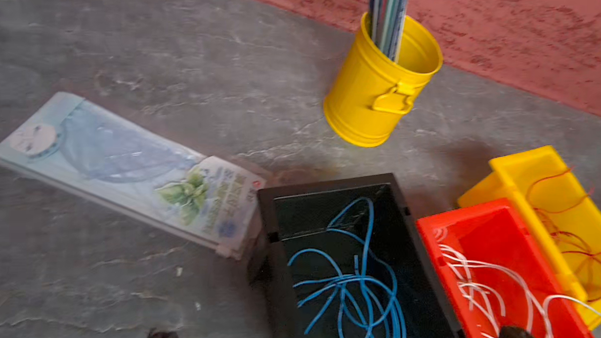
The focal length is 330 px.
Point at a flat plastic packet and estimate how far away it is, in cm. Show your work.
Location: (124, 165)
Endpoints: (110, 208), (143, 128)
Span in pixels = sqrt((143 - 110)^2 + (208 - 128)^2) = 87 px
Actual span: about 7.4 cm
Distance from the camera = focal length * actual span / span in pixels = 330 * 7.4 / 87 = 28.1 cm
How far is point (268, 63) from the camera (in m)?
0.417
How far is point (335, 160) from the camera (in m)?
0.374
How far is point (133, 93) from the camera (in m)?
0.325
